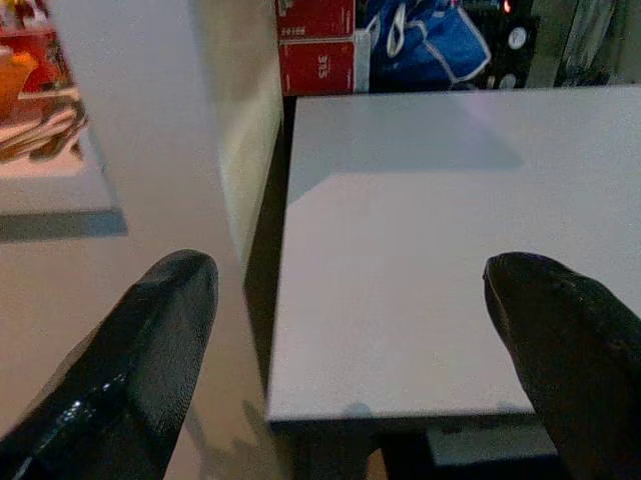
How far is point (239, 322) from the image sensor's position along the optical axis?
370 millimetres

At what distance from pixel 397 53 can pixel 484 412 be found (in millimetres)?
753

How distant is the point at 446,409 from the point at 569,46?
1.16m

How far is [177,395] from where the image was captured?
0.249 ft

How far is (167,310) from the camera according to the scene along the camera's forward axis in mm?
72

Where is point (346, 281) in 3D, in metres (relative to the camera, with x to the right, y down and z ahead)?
(0.020, 0.032, 0.288)

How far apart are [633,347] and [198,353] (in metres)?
0.08

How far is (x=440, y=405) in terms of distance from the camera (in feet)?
0.66

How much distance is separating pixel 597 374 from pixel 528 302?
0.02 meters

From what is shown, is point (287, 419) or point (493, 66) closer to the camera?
point (287, 419)

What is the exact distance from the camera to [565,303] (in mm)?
73

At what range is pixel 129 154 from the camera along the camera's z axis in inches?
10.69

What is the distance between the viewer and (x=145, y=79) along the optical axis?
0.795 feet

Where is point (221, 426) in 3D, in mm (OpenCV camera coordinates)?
(-117, 230, 488)

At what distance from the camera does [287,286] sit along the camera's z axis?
0.937 ft

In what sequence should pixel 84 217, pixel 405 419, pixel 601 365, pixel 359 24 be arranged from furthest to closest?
pixel 359 24 > pixel 84 217 > pixel 405 419 > pixel 601 365

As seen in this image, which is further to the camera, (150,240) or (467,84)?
(467,84)

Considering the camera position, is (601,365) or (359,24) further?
(359,24)

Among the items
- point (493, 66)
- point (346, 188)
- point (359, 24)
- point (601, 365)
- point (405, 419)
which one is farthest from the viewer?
point (493, 66)

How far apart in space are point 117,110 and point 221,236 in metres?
0.11

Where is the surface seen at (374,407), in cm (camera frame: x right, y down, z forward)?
(2.8, 8.6, 20.4)

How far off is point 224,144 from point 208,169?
0.107 ft

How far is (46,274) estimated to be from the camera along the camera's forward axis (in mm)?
354
